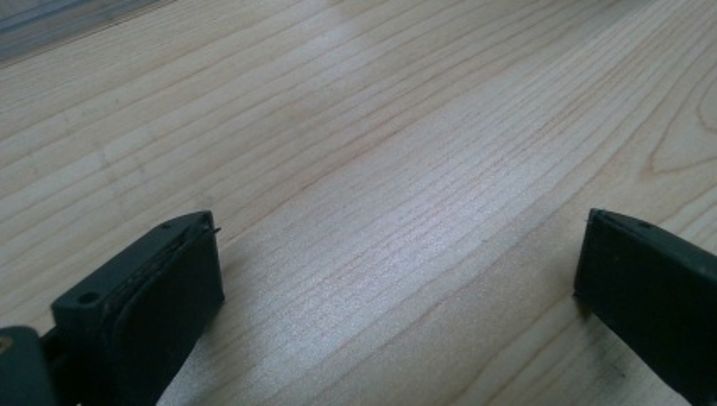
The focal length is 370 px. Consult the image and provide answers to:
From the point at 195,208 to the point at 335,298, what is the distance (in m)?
0.049

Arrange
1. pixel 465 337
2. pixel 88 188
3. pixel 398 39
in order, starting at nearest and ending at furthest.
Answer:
pixel 465 337
pixel 88 188
pixel 398 39

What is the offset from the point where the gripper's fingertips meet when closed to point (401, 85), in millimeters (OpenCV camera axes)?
(5, -48, 14)

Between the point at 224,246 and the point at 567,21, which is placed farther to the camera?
the point at 567,21

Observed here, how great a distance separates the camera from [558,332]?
0.296 ft

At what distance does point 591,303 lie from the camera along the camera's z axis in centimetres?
8.9

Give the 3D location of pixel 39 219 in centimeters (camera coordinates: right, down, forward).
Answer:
(-9.3, 0.5, 10.6)

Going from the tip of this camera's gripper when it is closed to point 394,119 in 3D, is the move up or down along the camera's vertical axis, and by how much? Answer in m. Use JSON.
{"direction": "up", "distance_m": 0.035}

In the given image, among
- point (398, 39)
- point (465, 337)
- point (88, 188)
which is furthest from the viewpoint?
point (398, 39)

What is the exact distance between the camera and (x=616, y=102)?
4.84 inches

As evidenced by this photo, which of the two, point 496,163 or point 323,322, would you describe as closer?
point 323,322

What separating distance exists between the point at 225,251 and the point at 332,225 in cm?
3.0

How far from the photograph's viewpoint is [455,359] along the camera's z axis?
8.8cm

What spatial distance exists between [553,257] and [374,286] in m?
0.049

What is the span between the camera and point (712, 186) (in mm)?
108

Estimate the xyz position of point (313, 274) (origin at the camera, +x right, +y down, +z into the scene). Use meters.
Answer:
(-0.012, 0.019, 0.098)

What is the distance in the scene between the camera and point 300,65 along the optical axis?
132 millimetres

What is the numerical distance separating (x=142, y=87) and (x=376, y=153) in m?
0.086

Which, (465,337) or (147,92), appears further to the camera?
(147,92)

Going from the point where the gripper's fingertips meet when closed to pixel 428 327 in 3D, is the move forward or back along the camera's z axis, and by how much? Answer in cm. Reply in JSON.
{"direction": "back", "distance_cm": 2.2}

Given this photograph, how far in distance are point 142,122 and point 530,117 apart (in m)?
0.128

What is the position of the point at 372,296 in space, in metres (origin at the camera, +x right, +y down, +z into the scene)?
(0.004, 0.024, 0.095)

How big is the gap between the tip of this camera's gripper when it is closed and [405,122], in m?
0.035

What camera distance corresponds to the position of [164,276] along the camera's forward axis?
66 millimetres

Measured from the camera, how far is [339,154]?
0.115 meters

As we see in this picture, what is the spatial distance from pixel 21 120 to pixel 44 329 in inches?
2.93

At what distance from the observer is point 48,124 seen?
12.1 centimetres
